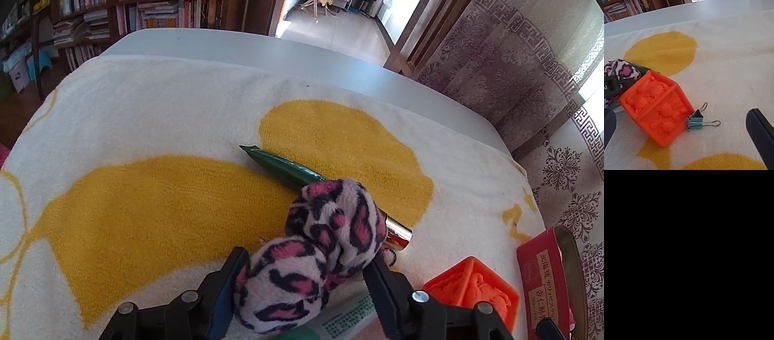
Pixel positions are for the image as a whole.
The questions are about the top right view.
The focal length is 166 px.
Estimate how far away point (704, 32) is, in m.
0.311
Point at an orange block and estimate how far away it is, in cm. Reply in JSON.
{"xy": [657, 106], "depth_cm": 14.6}
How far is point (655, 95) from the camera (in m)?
0.151
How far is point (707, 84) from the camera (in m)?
0.214
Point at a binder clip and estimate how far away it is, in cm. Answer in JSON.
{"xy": [696, 121], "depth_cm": 16.1}
